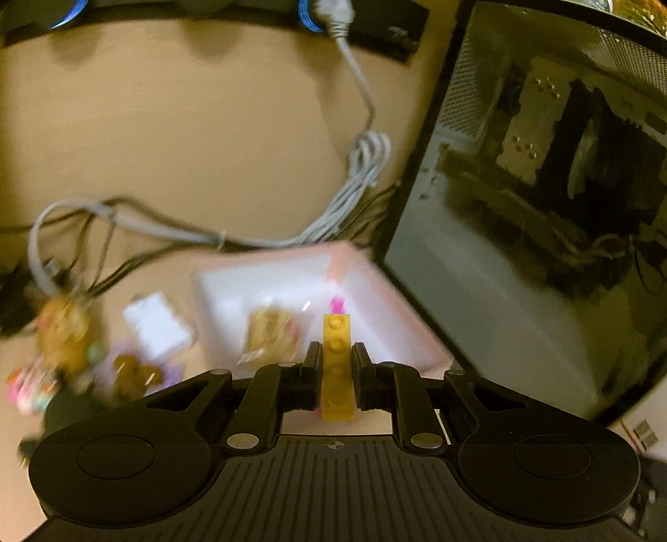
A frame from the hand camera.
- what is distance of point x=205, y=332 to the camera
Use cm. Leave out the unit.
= 22.5
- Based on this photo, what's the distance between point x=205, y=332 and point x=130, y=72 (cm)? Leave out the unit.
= 26.6
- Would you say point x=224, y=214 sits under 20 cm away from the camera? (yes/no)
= No.
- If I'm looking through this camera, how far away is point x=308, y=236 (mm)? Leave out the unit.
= 422
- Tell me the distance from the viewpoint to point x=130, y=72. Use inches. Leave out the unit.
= 8.3
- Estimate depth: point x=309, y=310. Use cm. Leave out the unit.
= 35.3
